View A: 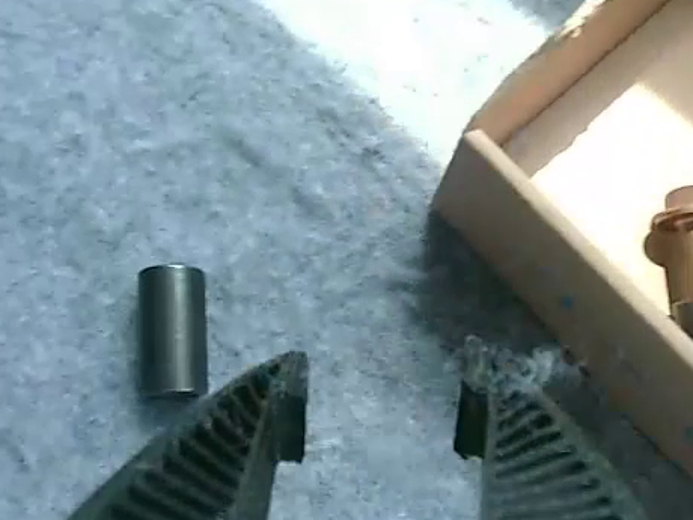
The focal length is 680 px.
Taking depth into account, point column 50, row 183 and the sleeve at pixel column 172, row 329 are six centimetres apart.
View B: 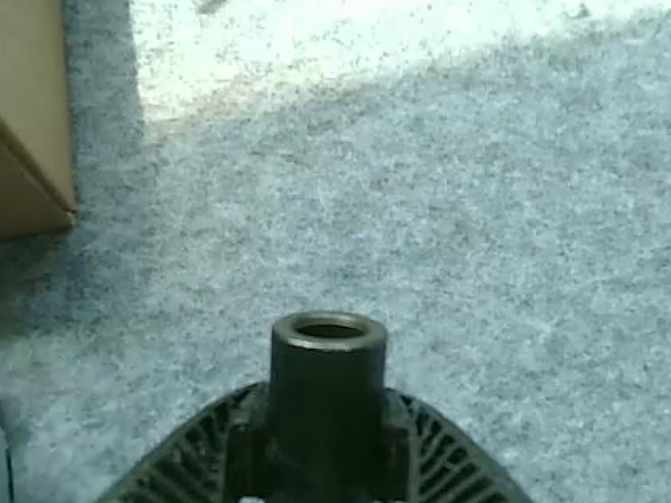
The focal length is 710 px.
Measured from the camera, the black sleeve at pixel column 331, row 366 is eleven centimetres away.
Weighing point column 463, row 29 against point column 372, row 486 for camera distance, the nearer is point column 372, row 486.
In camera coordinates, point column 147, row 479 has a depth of ten centimetres.
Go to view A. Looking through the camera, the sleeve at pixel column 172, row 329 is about eighteen centimetres away.
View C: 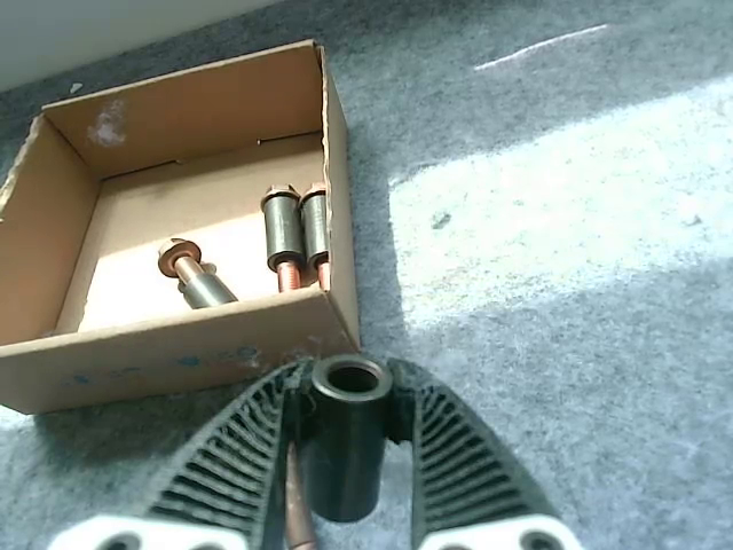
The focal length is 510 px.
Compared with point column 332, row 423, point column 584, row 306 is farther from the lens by nine centimetres.
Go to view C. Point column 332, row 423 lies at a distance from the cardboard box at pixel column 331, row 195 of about eleven centimetres.
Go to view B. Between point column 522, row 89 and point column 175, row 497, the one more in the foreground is point column 175, row 497.
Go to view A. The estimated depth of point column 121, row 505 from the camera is nine centimetres.
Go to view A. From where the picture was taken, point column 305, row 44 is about twenty-two centimetres away.
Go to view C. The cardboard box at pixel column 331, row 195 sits twenty-one centimetres from the camera.
